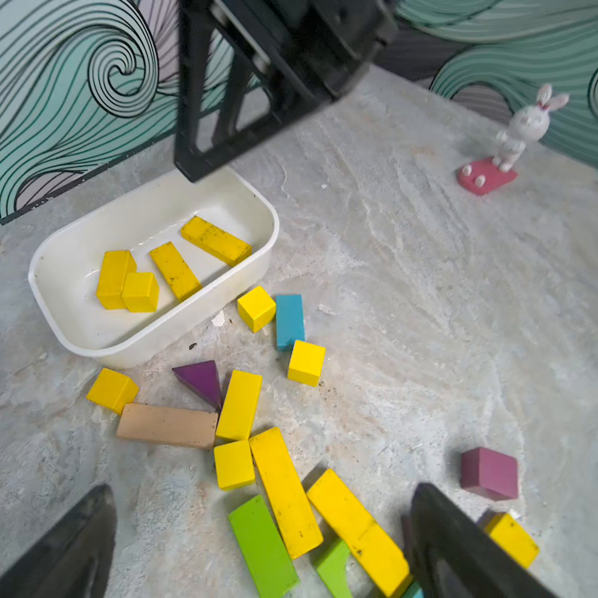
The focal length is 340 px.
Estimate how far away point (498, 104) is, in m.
0.593
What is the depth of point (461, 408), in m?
0.322
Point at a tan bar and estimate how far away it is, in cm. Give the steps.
Location: (150, 424)
Endpoints: (120, 420), (214, 431)
Apparent span = sqrt((214 - 120)**2 + (431 - 420)**2) = 95 px
Real span ~ 8.7 cm
Distance = focal length * real span / apparent span = 340 * 8.7 / 95 = 31.1 cm
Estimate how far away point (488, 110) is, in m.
0.607
